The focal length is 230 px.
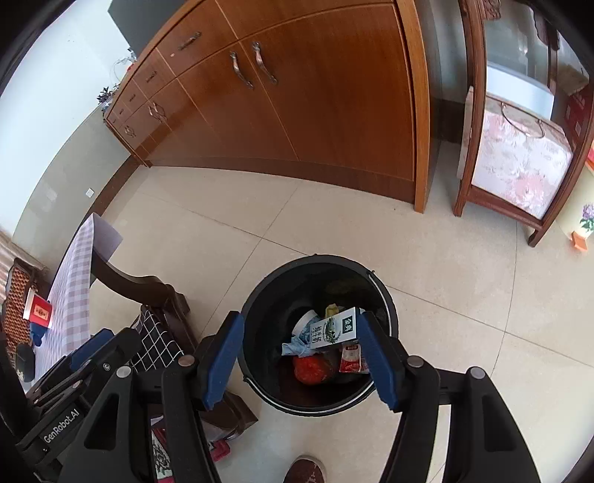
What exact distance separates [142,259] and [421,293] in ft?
4.040

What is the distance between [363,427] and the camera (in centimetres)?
38.7

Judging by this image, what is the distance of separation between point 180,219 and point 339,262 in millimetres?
960

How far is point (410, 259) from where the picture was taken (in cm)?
54.3

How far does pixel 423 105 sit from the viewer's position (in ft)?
1.058

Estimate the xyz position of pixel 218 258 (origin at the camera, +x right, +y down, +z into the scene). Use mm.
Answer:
(-290, 10, 778)

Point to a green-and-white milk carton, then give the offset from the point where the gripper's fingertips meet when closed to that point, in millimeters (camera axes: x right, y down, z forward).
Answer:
(334, 329), offset (59, 88, 243)

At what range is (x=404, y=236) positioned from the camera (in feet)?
1.905

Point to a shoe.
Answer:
(306, 470)

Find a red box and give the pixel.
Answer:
[37,310]

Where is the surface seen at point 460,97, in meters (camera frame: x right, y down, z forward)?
(0.567, -0.556, 0.501)

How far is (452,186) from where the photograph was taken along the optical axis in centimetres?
59.3

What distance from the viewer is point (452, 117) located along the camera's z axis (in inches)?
23.28

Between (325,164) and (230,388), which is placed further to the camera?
(325,164)

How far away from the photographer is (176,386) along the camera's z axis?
0.197ft

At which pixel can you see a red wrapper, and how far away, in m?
(310,370), 0.404 m

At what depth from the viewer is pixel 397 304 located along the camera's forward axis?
0.503 m

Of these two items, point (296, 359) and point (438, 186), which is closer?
point (296, 359)

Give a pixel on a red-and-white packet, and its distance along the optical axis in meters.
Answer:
(351, 359), 0.363 meters

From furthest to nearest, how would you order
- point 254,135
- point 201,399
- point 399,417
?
point 254,135 → point 399,417 → point 201,399

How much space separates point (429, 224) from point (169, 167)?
1.762 metres

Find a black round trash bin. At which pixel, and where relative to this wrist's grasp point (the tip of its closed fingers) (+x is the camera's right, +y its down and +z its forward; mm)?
[267, 297], offset (-54, 34, 250)

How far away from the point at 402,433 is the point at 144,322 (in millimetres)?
765
